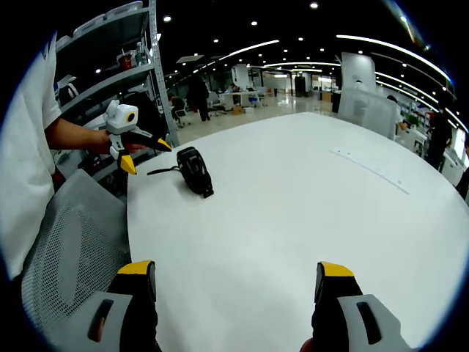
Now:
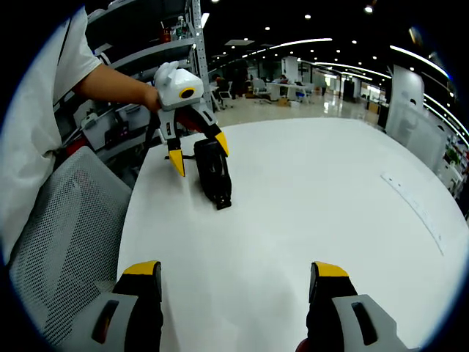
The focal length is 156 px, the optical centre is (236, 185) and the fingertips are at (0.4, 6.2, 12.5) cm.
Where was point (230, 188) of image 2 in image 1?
[210, 181]
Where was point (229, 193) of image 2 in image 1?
[210, 184]
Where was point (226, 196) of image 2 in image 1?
[208, 187]
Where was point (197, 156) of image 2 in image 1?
[180, 162]
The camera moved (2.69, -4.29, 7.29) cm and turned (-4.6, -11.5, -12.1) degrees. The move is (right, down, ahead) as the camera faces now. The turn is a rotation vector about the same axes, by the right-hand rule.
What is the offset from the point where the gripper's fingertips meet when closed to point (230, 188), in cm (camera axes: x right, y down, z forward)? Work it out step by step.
In image 1: (210, 181)
Lens distortion: small
Corrected for the turn = (210, 181) rotated by (4.6, 11.5, 12.1) degrees = (244, 167)
Disparity in y = 167 - 188 = -21 px
Pixels from centre = 167 - 185 = -18 px
Depth = (focal length * move down - pixels from centre * move ahead) / disparity = (156 * (-4.29) - (-18) * 7.29) / (-21) = (-669.24 - (-131.22)) / (-21) = -538.02 / (-21) = 25.6 cm
Right of the camera = (x - centre x) * depth / focal length = (230 - 236) * 25.6 / 156 = -1.0 cm
Down from the camera = (y - centre y) * depth / focal length = (188 - 185) * 25.6 / 156 = 0.5 cm
From the fingertips = (right, down, depth) - fingertips = (-1.0, 0.5, 25.6) - (0.4, 6.2, 12.5) = (-1.4, -5.7, 13.1) cm
Between the fingers? no
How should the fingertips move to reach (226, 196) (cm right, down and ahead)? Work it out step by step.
In image 1: (208, 187)
Lens distortion: small
Corrected for the turn = (208, 187) rotated by (4.6, 11.5, 12.1) degrees = (241, 172)
Disparity in y = 172 - 196 = -24 px
Pixels from centre = 172 - 185 = -13 px
Depth = (focal length * move down - pixels from centre * move ahead) / disparity = (156 * (-4.29) - (-13) * 7.29) / (-24) = (-669.24 - (-94.77)) / (-24) = -574.47 / (-24) = 23.9 cm
Right of the camera = (x - centre x) * depth / focal length = (226 - 236) * 23.9 / 156 = -1.5 cm
Down from the camera = (y - centre y) * depth / focal length = (196 - 185) * 23.9 / 156 = 1.7 cm
From the fingertips = (right, down, depth) - fingertips = (-1.5, 1.7, 23.9) - (0.4, 6.2, 12.5) = (-1.9, -4.5, 11.4) cm
Between the fingers? no
